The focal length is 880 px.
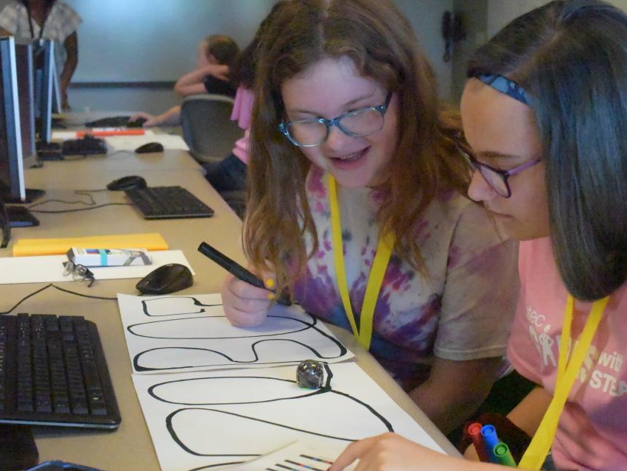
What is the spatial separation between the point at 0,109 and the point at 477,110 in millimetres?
1257

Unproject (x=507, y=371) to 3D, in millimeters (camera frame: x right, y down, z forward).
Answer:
(320, 224, 1457)

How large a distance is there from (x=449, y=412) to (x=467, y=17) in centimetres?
581

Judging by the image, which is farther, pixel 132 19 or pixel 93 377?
pixel 132 19

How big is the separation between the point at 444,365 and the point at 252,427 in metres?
0.48

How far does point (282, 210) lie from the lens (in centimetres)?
146

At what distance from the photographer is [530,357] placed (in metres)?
1.22

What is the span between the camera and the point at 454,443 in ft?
4.59

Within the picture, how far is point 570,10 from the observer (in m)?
0.95

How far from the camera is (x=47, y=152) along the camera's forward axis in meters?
3.08

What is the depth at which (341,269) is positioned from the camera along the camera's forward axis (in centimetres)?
147

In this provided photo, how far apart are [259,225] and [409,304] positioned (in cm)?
28

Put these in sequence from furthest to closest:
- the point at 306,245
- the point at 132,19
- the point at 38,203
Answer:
the point at 132,19
the point at 38,203
the point at 306,245

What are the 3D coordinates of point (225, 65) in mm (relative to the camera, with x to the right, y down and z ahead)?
(-503, -965, 4987)

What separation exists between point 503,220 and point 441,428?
0.45m

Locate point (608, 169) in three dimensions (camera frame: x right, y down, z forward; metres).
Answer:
(0.30, -0.07, 0.90)

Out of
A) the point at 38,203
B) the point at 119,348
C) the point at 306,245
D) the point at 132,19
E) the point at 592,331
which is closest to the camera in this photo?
the point at 592,331

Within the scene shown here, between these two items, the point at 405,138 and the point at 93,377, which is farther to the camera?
the point at 405,138

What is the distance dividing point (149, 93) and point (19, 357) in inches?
236

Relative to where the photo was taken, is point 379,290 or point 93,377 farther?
point 379,290

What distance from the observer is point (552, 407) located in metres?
1.02

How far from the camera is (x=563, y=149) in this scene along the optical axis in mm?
903

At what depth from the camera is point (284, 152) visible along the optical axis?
1.46 meters
